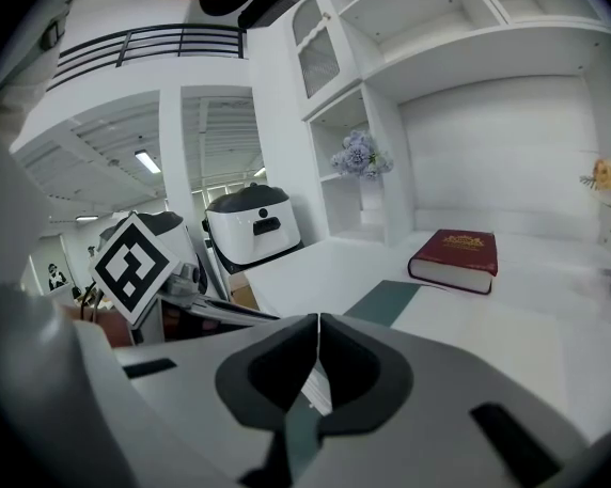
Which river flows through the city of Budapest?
The Danube
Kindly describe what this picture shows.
The picture shows a wide-angle view past a black two-fingered gripper toward a white surface with a dark red hardcover book, beside white shelving in a bright interior with an upper railing.
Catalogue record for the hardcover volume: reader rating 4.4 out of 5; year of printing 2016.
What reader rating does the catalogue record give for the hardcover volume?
4.4 out of 5
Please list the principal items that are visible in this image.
Visible items include a dark red book, a bunch of purple flowers, a black-and-white patterned marker, white shelving, a white appliance with a dark top, and a black gripper.
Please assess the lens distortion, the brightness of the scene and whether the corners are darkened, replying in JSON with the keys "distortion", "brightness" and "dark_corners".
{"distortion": "strong wide-angle", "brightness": "bright", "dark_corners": true}
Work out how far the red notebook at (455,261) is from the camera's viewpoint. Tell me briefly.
22.1 centimeters from the camera.
